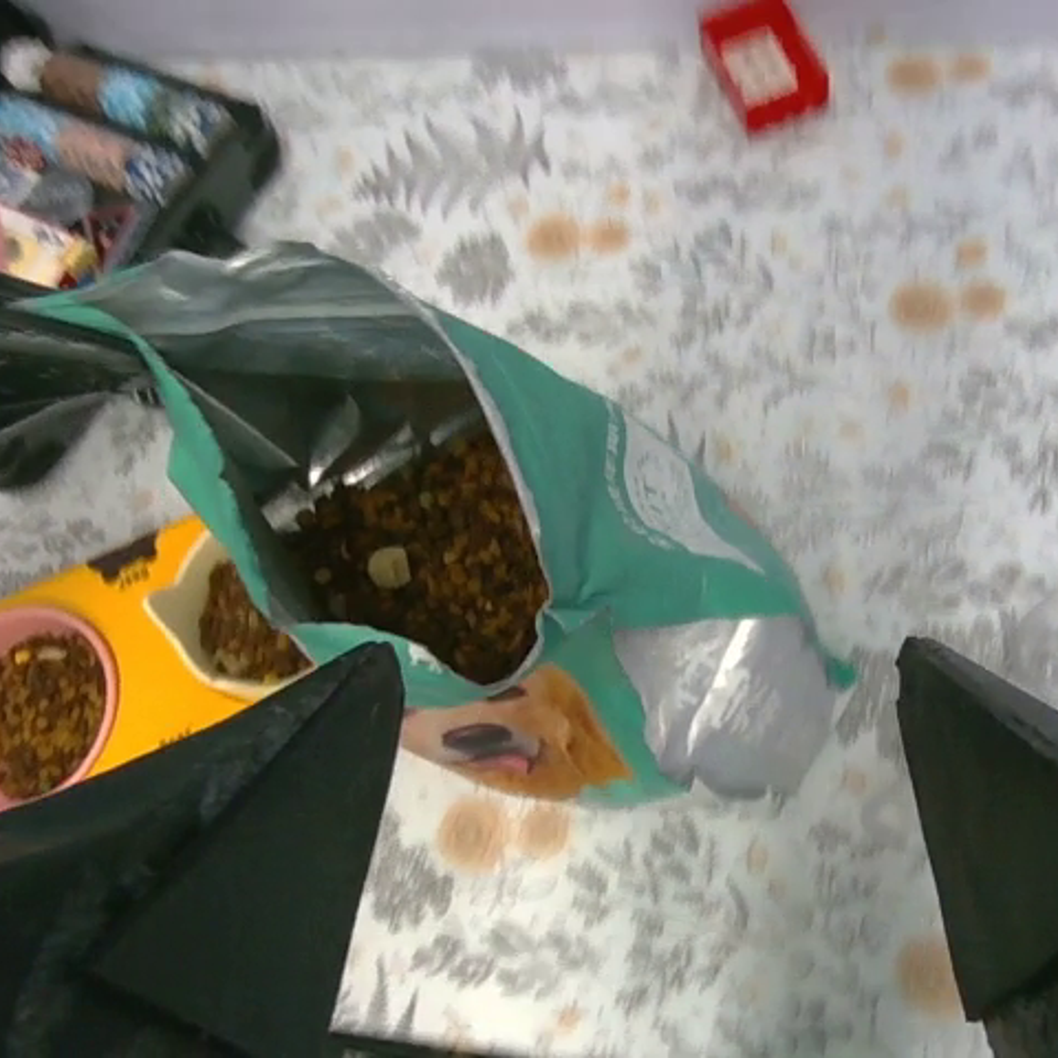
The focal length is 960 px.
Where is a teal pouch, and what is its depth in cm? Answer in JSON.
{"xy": [664, 699], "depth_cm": 25.6}
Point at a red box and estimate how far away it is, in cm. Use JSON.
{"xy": [774, 78], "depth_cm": 69.3}
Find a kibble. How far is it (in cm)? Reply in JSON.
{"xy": [40, 688], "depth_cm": 57.8}
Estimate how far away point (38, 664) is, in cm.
58.5
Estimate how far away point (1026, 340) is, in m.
0.612
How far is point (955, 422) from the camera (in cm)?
59.8
